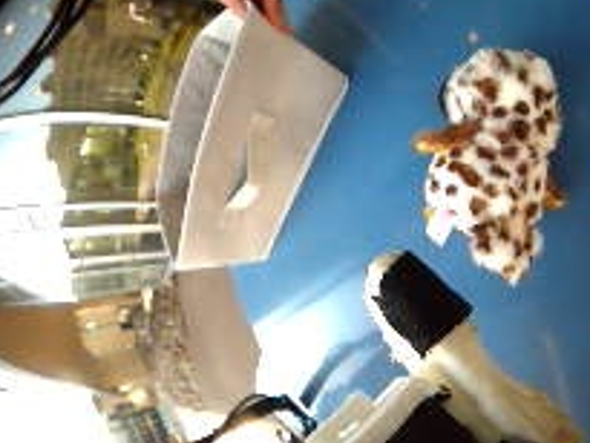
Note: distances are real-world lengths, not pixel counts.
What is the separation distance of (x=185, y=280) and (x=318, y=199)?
3.817m

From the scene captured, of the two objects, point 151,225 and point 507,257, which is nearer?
point 507,257

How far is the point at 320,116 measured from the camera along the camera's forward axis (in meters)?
0.275

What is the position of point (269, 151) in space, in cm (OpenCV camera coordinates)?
(-3.3, -8.8, 27.1)

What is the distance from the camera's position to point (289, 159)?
296 millimetres

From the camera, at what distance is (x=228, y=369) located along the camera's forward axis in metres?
2.337

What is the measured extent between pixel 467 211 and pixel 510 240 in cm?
3.2

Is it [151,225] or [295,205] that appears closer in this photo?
[295,205]

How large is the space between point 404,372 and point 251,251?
290 millimetres

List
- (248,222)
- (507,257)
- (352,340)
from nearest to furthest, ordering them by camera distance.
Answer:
1. (507,257)
2. (352,340)
3. (248,222)

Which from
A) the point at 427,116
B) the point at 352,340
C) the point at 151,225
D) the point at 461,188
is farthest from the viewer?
the point at 151,225

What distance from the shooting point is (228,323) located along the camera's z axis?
225.3 cm

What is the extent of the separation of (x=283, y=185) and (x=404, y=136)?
17.5 cm

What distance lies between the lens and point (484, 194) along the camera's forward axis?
0.102 metres

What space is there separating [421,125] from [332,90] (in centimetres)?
12.1

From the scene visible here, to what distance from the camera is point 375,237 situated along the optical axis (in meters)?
0.240

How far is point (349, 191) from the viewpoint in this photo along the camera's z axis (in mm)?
267

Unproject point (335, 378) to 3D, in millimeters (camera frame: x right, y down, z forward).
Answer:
(57, 233, 274)

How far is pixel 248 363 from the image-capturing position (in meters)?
1.966

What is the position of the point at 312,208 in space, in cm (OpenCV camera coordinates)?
(2.4, -1.9, 31.3)

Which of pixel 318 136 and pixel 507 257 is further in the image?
pixel 318 136

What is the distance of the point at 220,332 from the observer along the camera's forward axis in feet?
8.050

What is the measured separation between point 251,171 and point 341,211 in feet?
0.404
